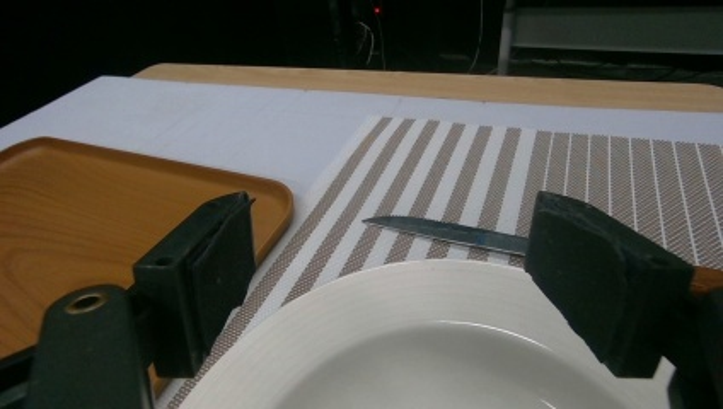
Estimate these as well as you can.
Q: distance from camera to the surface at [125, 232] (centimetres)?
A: About 27.6 centimetres.
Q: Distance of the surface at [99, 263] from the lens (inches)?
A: About 10.1 inches.
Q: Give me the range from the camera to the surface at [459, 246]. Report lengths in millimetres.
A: The surface at [459, 246] sits about 220 millimetres away.
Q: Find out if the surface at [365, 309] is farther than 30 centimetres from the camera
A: No.
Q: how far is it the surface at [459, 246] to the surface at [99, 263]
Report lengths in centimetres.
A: Approximately 24.3 centimetres.
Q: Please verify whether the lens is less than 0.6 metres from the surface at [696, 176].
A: Yes.
